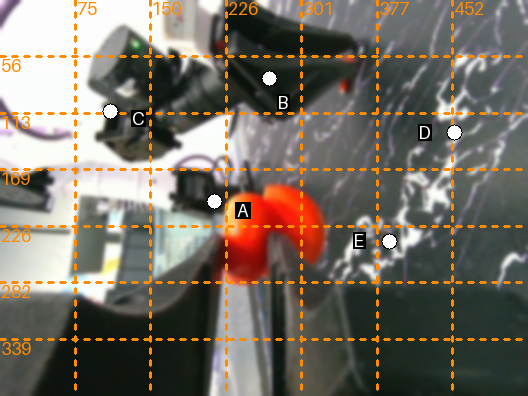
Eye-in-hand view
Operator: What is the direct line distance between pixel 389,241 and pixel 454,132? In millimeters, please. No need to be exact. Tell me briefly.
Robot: About 87 mm, straight-line.
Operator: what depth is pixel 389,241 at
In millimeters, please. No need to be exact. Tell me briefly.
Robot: Looks like 237 mm.
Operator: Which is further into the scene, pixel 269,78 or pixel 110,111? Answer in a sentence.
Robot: That's pixel 110,111.
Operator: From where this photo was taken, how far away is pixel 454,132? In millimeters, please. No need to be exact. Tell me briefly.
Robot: Approximately 191 mm.
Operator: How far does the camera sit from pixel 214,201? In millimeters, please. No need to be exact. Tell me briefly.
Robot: 603 mm or so.
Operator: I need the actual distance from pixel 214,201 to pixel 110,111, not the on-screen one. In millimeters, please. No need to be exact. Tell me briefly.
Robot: 269 mm or so.
